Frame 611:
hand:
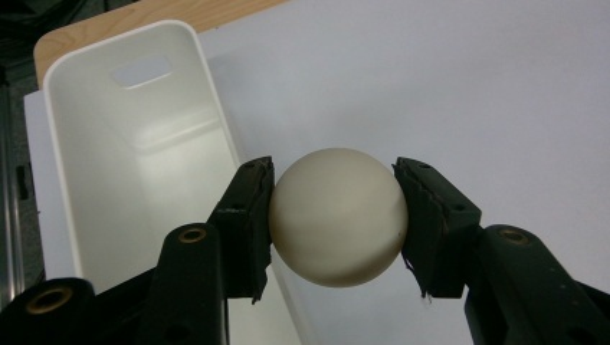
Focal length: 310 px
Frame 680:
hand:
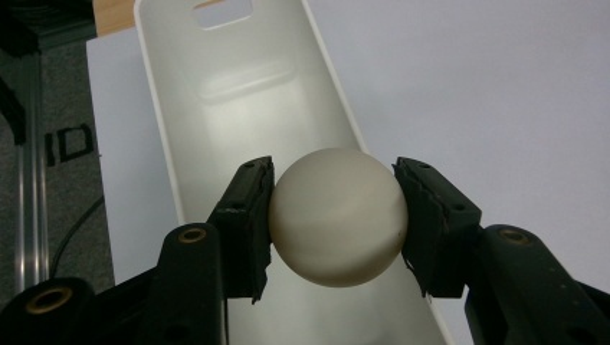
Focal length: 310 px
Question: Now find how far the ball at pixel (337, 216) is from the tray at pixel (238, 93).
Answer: 20.5 cm

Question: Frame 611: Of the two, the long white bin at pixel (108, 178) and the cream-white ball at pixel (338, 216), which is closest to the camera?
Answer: the cream-white ball

